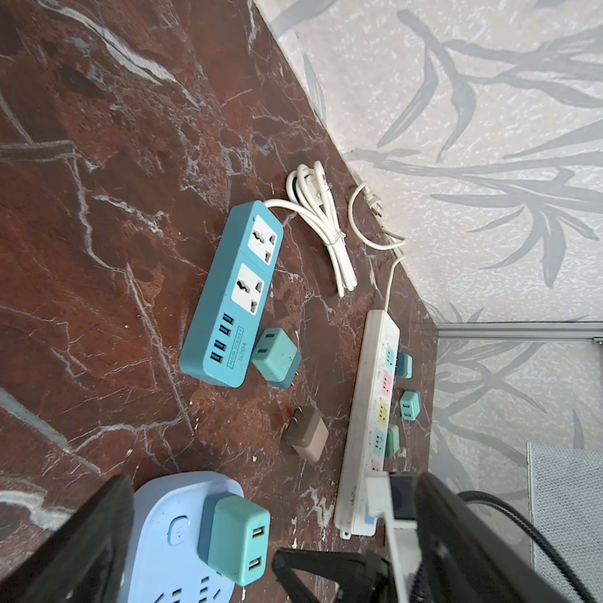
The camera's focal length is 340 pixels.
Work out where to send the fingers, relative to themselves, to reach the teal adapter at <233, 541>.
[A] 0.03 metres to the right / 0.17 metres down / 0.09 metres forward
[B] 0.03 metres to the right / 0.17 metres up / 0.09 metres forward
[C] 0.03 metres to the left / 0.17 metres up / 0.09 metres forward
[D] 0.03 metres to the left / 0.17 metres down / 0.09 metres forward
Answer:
[D]
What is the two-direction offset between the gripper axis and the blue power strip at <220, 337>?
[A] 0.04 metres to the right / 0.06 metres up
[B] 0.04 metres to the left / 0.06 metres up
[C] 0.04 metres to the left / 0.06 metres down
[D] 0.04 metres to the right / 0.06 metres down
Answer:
[C]
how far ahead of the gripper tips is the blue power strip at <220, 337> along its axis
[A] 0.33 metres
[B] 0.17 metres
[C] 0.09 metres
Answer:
[B]
